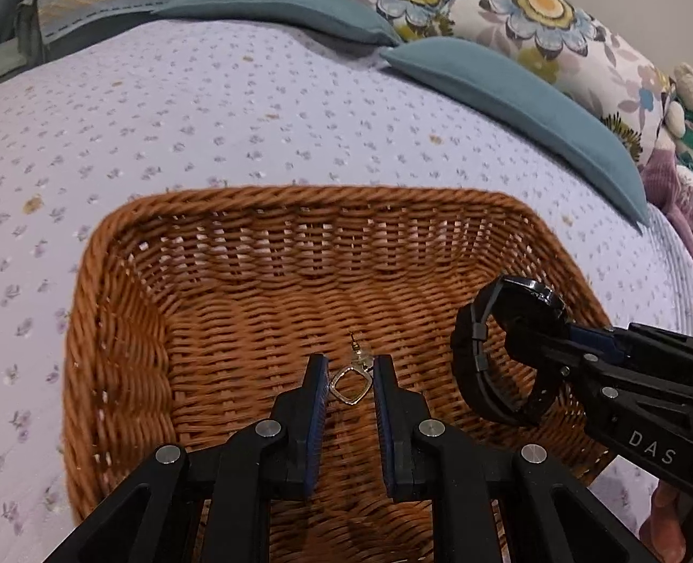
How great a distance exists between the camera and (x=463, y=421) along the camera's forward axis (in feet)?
0.534

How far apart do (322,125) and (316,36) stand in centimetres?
34.9

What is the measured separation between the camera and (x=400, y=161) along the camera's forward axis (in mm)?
372

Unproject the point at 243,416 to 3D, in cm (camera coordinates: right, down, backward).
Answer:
(-4.8, 6.4, -14.1)

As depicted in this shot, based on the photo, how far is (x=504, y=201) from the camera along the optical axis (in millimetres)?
220

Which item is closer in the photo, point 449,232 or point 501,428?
point 501,428

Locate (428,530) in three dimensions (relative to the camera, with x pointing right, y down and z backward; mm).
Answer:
(34, 105, -107)

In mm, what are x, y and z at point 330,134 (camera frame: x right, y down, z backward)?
(-20, -175, -368)

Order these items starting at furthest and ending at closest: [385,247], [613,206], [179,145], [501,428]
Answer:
[613,206] → [179,145] → [385,247] → [501,428]

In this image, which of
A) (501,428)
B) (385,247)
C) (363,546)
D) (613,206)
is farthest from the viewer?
(613,206)

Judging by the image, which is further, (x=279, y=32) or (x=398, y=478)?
(x=279, y=32)

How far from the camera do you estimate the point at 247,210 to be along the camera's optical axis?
0.528 ft

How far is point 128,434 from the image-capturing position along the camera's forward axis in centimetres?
9.7

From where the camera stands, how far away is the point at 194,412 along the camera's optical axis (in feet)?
0.447

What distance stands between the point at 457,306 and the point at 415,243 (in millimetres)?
52

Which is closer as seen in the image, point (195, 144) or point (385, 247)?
point (385, 247)

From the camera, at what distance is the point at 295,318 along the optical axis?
18.2cm

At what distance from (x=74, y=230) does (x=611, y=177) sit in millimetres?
776

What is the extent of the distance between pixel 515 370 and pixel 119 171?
13.42 inches

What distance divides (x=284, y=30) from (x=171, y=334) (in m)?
0.663

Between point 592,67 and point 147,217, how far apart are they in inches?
35.03

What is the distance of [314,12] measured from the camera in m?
0.479

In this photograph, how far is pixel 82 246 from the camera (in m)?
0.177
